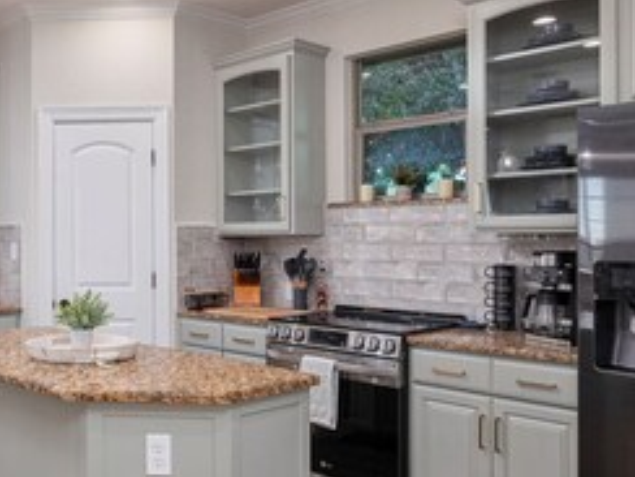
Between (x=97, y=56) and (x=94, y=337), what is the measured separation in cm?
252

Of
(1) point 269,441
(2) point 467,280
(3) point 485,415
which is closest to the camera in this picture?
(1) point 269,441

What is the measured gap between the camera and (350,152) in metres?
4.52

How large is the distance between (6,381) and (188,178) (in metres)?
2.58

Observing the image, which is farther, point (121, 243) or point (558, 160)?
point (121, 243)

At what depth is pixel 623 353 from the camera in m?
2.86

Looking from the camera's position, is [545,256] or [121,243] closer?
[545,256]

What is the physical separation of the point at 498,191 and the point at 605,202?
0.95m

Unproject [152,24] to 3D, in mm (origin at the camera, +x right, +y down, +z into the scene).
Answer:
(-1030, -1313, 4399)

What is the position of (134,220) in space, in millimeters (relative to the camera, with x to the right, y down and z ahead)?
(-1134, -112, 4348)

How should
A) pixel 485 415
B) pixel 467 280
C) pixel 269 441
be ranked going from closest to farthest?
pixel 269 441 < pixel 485 415 < pixel 467 280

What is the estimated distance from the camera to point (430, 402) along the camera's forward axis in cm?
343

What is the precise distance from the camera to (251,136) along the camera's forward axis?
4.80 metres

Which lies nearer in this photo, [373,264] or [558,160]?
[558,160]

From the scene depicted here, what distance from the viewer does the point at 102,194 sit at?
4.33 meters

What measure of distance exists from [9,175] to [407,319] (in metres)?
2.58

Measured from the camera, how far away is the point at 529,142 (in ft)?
12.6

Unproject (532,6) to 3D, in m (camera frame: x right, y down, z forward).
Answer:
(0.90, -1.03, 3.60)

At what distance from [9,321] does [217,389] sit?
2753 millimetres

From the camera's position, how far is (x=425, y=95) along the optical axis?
437cm

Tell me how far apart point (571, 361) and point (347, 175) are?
1.84m

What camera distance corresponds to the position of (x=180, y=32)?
4.47m

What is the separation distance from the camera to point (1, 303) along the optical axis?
438cm
